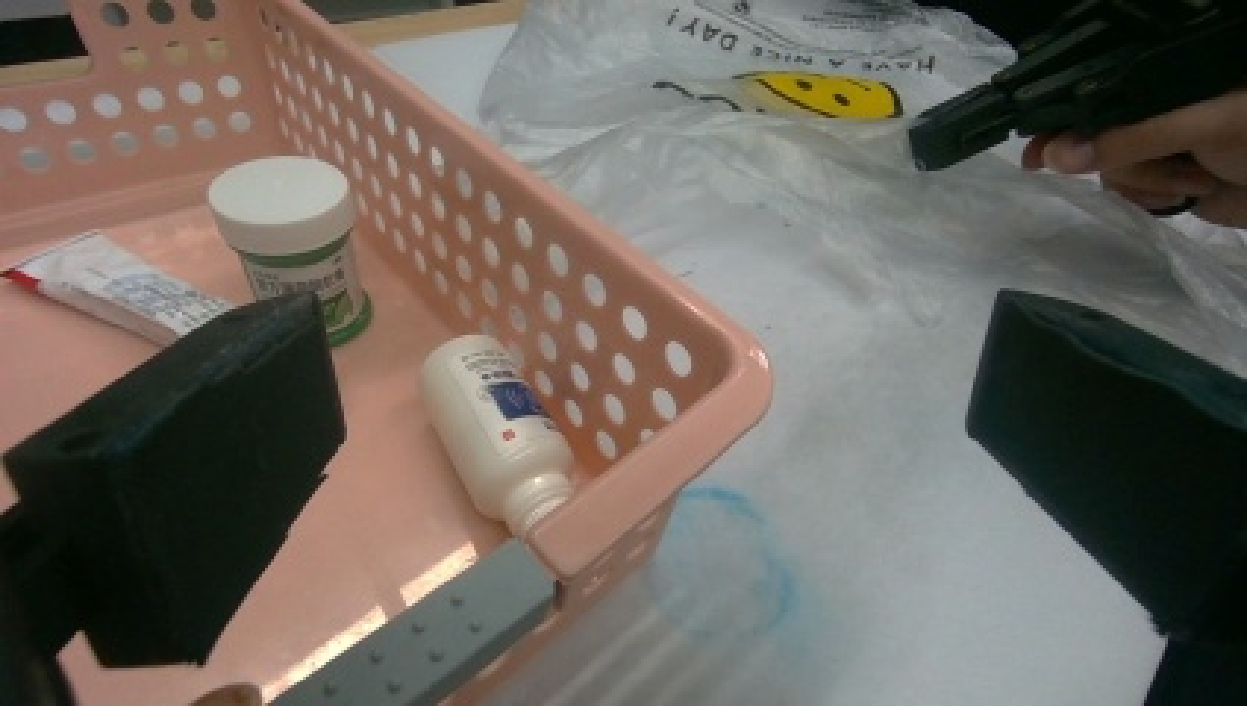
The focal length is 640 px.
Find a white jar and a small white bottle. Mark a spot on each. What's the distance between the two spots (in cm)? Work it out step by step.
White jar: at (286, 233), depth ≈ 18.9 cm
Small white bottle: at (492, 428), depth ≈ 17.4 cm
Offset across the image ≈ 8.5 cm
Depth offset = 18.9 - 17.4 = 1.5 cm
Distance = √(offset across the image² + depth offset²) = √(8.5² + 1.5²) = 8.6 cm
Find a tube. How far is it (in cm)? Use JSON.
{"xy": [119, 289], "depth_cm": 21.4}
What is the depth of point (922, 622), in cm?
18.5
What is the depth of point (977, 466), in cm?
22.8
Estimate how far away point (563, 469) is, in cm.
17.7
